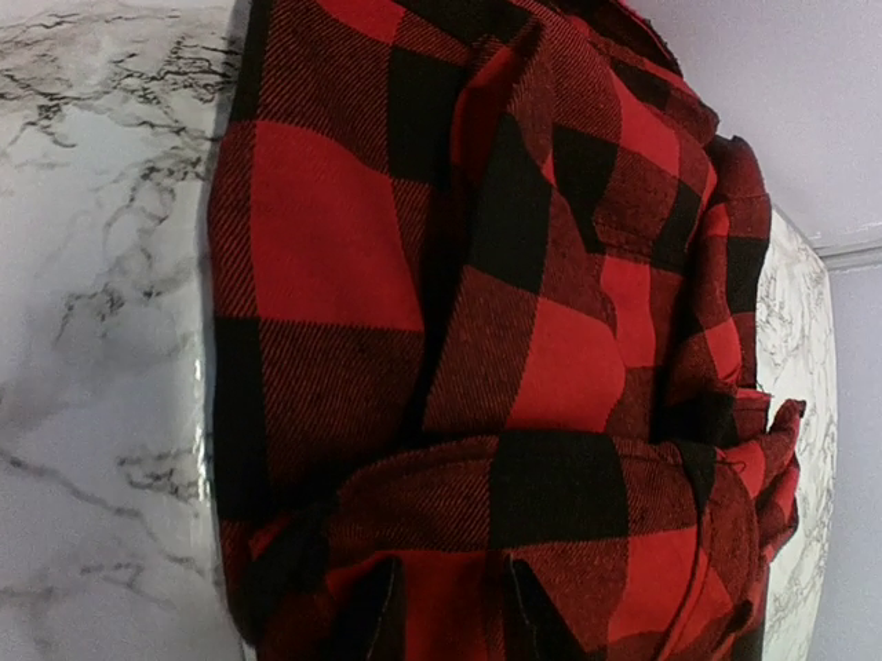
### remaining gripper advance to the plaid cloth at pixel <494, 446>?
Around 17 millimetres forward.

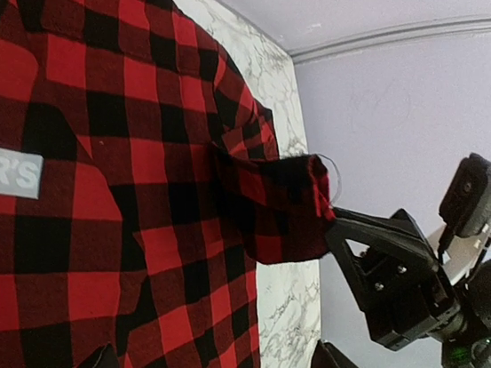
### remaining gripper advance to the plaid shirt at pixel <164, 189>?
Around 196 millimetres forward.

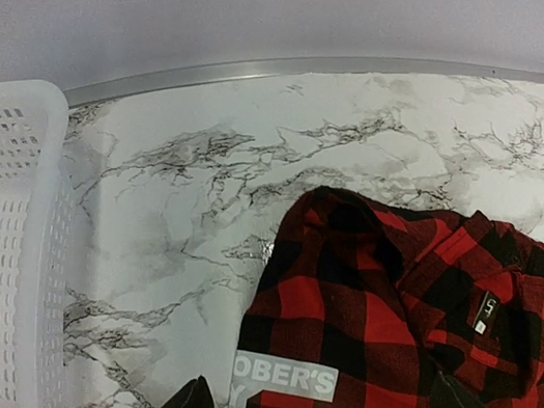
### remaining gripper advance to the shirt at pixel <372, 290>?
Around 135 millimetres forward.

